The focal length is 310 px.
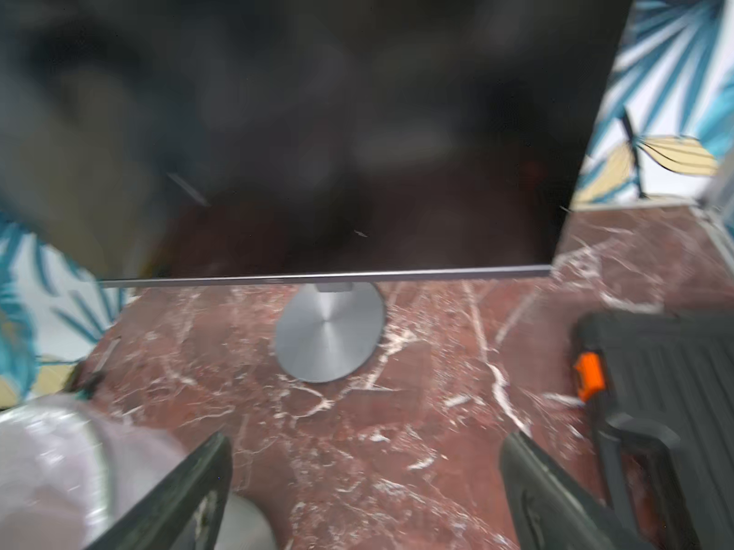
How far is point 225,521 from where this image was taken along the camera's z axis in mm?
337

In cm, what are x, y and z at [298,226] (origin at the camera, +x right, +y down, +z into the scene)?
(-6.7, -4.5, 30.1)

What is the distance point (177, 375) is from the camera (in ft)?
1.84

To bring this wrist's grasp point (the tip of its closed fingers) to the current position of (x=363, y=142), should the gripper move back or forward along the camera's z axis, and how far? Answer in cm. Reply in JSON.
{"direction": "forward", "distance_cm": 12.5}

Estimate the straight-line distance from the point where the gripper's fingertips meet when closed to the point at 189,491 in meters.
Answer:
0.05

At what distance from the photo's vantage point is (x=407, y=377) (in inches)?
17.85

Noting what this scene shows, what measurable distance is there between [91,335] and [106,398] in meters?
0.23

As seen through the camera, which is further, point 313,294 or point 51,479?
point 313,294

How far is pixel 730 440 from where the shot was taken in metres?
0.27

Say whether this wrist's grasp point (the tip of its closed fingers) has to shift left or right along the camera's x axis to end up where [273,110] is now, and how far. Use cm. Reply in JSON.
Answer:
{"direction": "left", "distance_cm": 6.5}

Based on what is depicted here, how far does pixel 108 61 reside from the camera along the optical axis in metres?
0.20

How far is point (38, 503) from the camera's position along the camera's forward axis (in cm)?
26.4

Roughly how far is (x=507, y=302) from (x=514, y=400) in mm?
142

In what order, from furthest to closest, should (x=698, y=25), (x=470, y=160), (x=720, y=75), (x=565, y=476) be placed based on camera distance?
(x=720, y=75)
(x=698, y=25)
(x=470, y=160)
(x=565, y=476)

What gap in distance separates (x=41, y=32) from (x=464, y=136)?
0.29 m

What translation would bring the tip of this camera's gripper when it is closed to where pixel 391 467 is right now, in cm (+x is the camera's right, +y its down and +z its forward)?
(3.1, 17.6, 29.5)

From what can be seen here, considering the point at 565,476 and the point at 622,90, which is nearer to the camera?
the point at 565,476

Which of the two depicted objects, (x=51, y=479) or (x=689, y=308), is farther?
(x=689, y=308)

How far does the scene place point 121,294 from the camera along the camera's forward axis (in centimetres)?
77.6

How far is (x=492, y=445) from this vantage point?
0.38 metres

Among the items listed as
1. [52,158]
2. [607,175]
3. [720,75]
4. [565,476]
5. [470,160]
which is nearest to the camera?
[565,476]

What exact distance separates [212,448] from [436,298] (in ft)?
1.52

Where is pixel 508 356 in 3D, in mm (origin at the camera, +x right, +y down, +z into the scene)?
(199, 106, 435)

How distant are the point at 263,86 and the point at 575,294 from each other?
484mm

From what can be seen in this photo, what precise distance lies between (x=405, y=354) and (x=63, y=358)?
74.0 centimetres

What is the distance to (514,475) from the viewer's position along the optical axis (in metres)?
0.09

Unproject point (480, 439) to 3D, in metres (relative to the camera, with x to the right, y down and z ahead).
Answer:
(0.139, 0.189, 0.385)
